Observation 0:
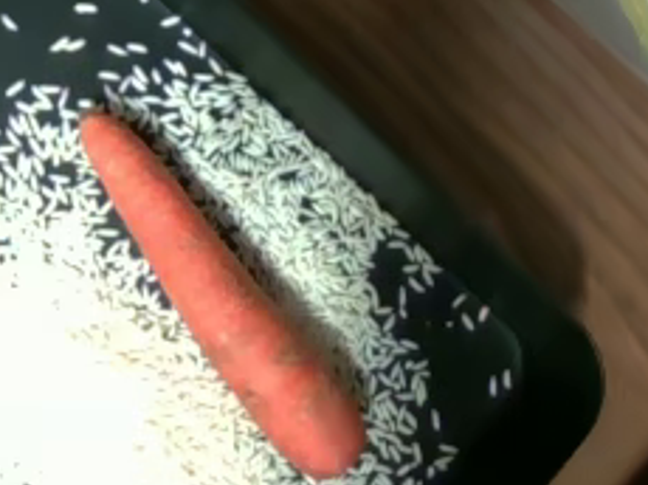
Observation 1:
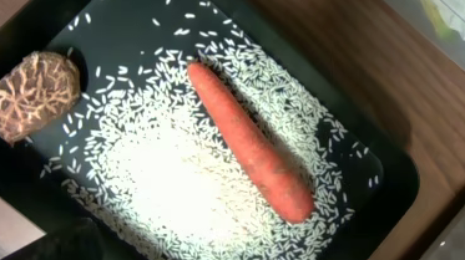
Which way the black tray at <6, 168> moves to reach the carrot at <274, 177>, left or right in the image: right.
